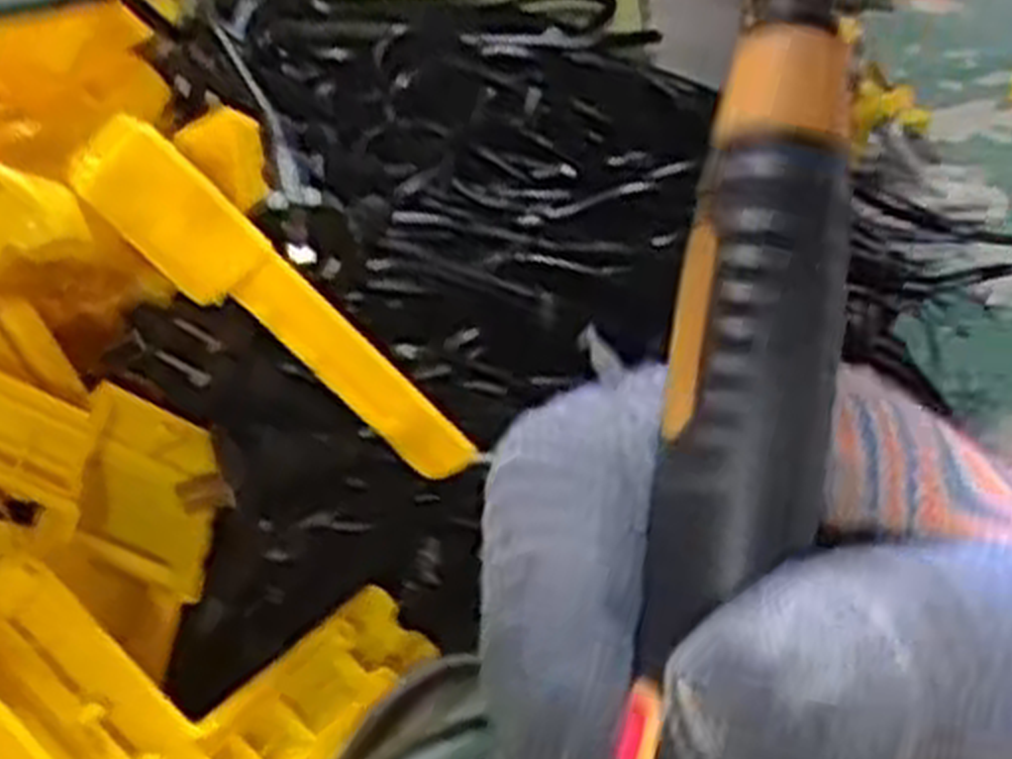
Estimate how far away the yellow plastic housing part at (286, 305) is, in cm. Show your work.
Edges: (91, 137), (449, 476)
Physical span ≈ 14.7 cm
Apparent span = √((449 - 91)² + (476 - 137)²) = 493 px
Focal length ≈ 1350 px
Depth = focal length · physical span / apparent span = 1350 · 14.7 / 493 = 40.3 cm
